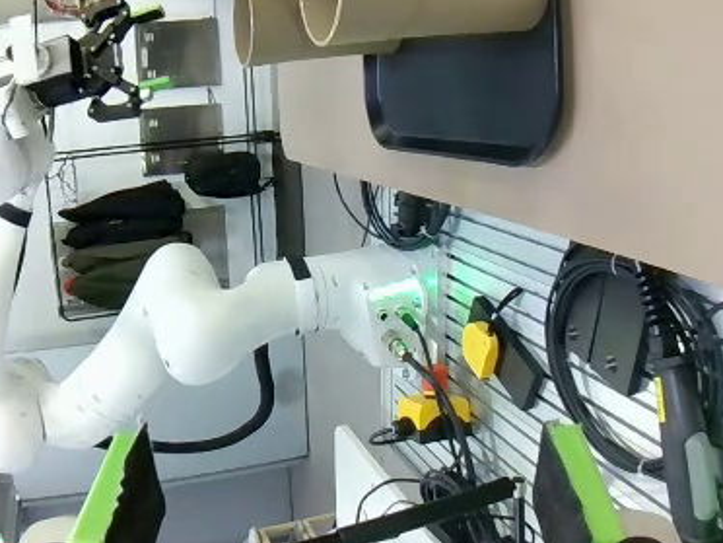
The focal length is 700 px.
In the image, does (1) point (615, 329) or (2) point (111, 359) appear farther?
(2) point (111, 359)

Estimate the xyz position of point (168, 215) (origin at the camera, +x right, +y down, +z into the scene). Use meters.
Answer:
(-1.112, -0.322, 3.923)

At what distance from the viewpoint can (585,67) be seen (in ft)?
1.42

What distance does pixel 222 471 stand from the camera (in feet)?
14.38

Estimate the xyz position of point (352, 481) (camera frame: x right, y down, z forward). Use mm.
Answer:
(-14, 387, 1254)

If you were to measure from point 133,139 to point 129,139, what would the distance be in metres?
0.03

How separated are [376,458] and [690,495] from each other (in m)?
0.73

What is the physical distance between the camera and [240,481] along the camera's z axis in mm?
4755

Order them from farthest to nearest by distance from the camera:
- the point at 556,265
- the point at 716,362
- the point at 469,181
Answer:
1. the point at 556,265
2. the point at 469,181
3. the point at 716,362

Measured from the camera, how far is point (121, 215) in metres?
3.81

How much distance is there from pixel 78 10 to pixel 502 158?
2056 mm

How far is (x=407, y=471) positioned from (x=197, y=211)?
3.44 m

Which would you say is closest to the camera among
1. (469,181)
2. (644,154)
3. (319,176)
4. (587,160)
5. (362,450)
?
(644,154)

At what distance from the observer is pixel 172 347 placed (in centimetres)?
87.7

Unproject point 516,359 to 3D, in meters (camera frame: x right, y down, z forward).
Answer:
(0.182, 0.103, 0.807)

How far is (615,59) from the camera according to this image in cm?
40.5

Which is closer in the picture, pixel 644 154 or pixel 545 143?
pixel 644 154

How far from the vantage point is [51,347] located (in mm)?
4055

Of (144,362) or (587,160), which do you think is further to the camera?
(144,362)

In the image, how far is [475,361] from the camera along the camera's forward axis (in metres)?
0.84

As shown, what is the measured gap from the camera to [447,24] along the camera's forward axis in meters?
0.44

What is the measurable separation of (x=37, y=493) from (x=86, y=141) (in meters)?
2.23

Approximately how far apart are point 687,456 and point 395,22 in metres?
0.40
